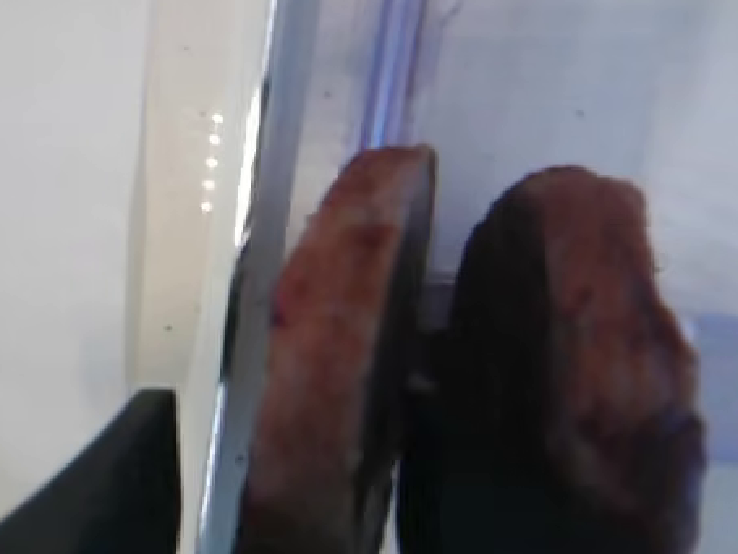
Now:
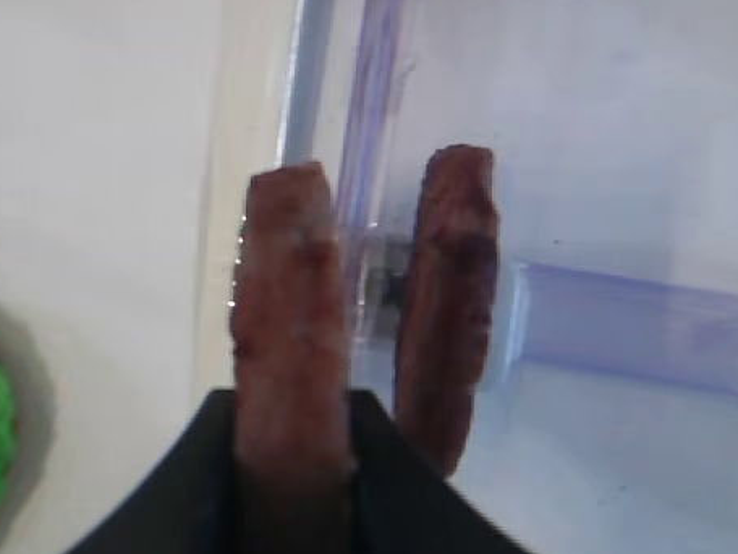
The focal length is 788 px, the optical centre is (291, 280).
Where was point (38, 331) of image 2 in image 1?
out of view
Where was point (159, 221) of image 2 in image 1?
[66, 260]
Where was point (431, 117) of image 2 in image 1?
[487, 87]
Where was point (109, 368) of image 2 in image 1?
[6, 478]
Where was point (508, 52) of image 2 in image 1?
out of view
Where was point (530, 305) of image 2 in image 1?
hidden
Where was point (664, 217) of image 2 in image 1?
out of view
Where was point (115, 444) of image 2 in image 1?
out of view
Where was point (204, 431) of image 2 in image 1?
on the gripper
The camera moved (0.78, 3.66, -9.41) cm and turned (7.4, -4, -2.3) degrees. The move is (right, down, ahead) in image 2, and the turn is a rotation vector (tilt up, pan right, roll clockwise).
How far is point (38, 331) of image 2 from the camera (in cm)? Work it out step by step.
In image 1: out of view, so can't triangulate
Estimated depth ≈ 27.7 cm
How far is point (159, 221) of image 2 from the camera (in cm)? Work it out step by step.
In image 1: (66, 260)
Lens distortion: small
With the camera's turn undone = (66, 260) rotated by (-7.4, 4, 2.3) degrees = (123, 354)
Parallax in y = 354 − 221 = 133 px
Pixels from centre = 354 − 280 = 74 px
Depth = (focal length × move down − pixels from centre × move ahead) / parallax = (788 × 3.66 − 74 × (-9.41)) / 133 = (2884.08 − (-696.34)) / 133 = 3580.42 / 133 = 26.9 cm
